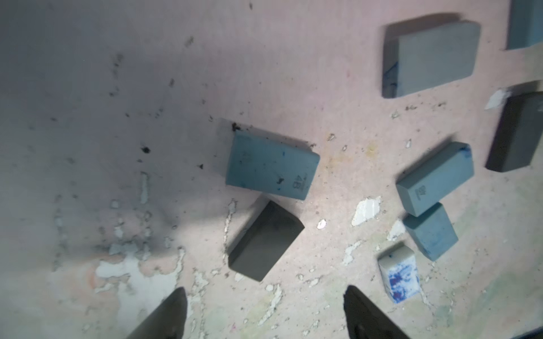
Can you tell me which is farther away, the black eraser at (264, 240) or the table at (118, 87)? the black eraser
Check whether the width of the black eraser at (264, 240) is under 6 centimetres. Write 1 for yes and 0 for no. 1
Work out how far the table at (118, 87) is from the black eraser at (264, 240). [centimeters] 9.3 centimetres
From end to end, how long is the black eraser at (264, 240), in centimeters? 4.4 centimetres
